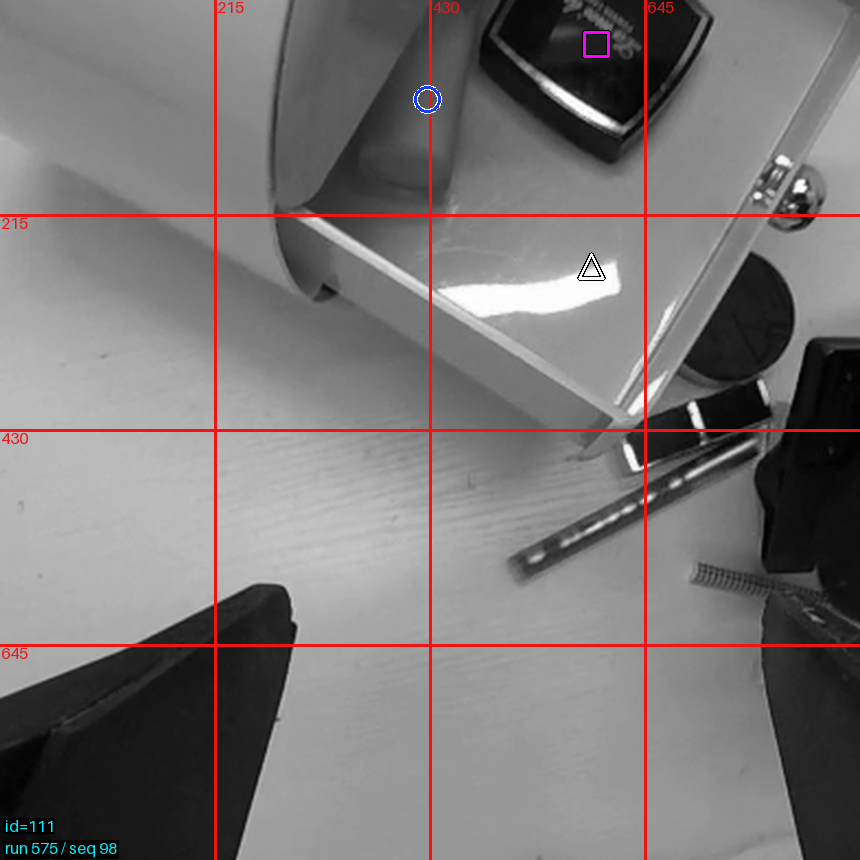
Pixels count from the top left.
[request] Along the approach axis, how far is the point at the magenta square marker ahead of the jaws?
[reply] 236 mm
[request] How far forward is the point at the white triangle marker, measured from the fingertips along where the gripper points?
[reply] 186 mm
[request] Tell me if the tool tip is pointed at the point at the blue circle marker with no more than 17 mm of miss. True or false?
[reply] false
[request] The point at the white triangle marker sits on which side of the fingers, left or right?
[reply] right
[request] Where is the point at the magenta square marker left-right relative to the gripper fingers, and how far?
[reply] right 19 mm
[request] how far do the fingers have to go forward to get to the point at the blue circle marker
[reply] 200 mm
